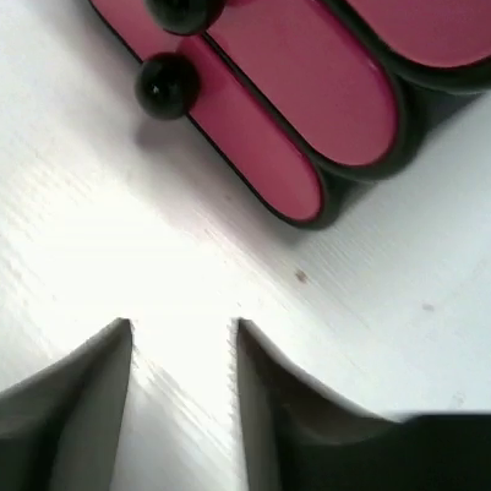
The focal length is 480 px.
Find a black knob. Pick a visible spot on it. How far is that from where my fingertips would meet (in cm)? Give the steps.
Where the fingertips would meet: pixel (182, 331), depth ≈ 14.9 cm
Black knob: pixel (184, 4), depth ≈ 16.1 cm
Forward = object depth - fingertip depth = 16.1 - 14.9 = 1.2 cm
Right of the fingertips ≈ 0.0 cm
Down from the fingertips ≈ -10.9 cm
Straight-line distance = √(forward² + right² + down²) = √(1.2² + 0.0² + (-10.9)²) = 11.0 cm
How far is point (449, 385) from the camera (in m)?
0.25
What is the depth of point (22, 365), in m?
0.21
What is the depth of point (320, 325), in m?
0.24
